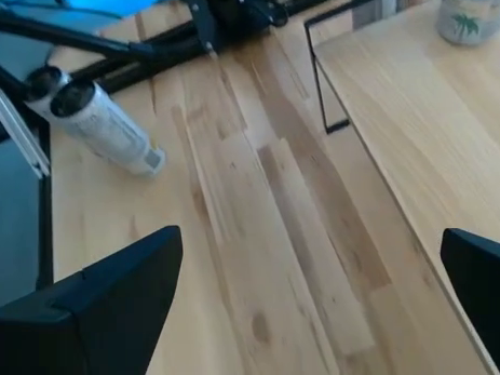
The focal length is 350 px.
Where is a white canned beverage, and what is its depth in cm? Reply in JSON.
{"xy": [90, 116], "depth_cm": 37.8}
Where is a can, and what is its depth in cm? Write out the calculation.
Position in the image: (46, 79)
Opposite edges: (33, 111), (53, 66)
Apparent size = √((53 − 33)² + (111 − 66)²) = 49 px
Physical size ≈ 5.8 cm
Depth = focal length × physical size / apparent size = 350 × 5.8 / 49 = 41.4 cm
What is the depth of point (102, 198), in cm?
50.7
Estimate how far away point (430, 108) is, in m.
0.294
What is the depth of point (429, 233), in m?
0.251
